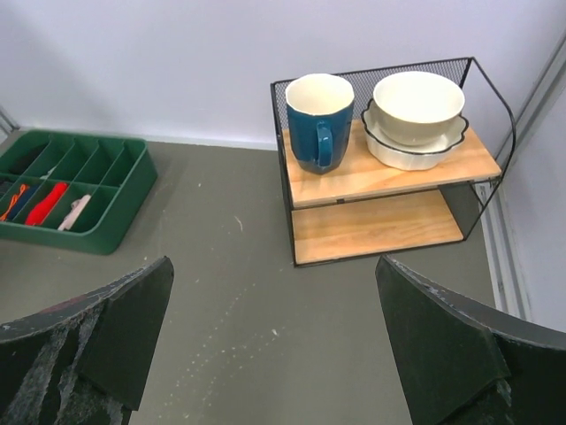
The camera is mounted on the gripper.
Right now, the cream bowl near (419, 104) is 40.2 cm from the gripper tips.
